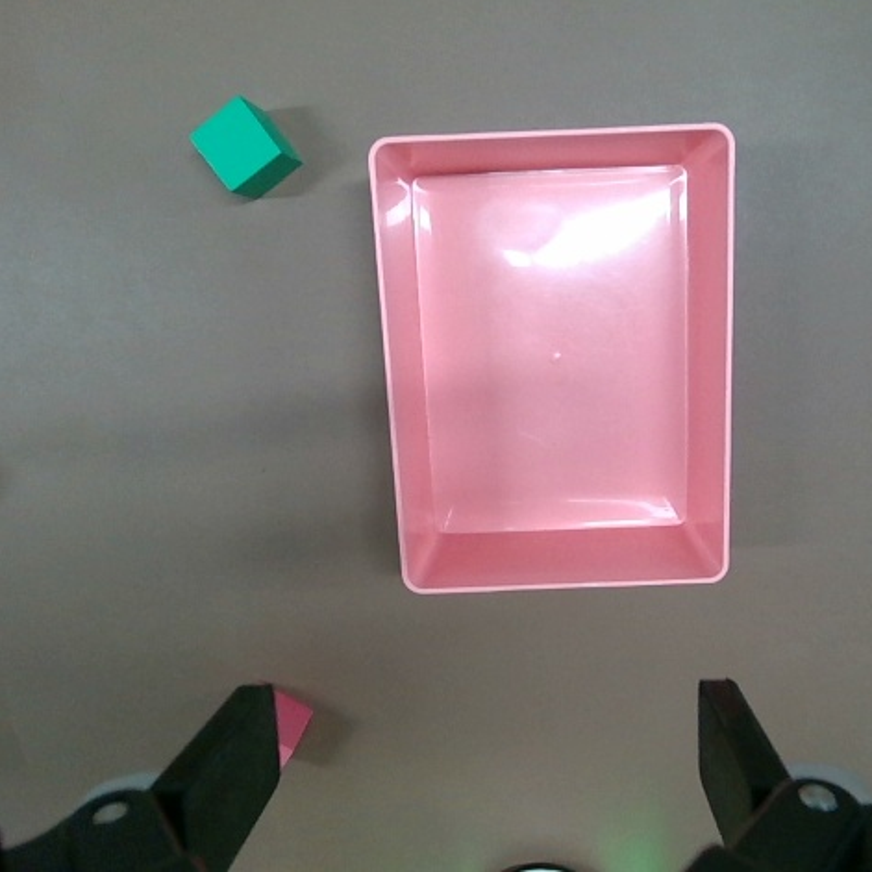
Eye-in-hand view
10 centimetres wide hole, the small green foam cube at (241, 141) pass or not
Yes.
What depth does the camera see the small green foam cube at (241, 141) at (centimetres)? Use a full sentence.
The camera is separated from the small green foam cube at (241, 141) by 51.4 centimetres.
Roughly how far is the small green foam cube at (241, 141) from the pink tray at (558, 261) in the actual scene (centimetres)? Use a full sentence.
Between the small green foam cube at (241, 141) and the pink tray at (558, 261), the distance is 25.0 centimetres.
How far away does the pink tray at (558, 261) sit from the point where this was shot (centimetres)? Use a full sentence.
The range from the camera to the pink tray at (558, 261) is 57.6 centimetres.
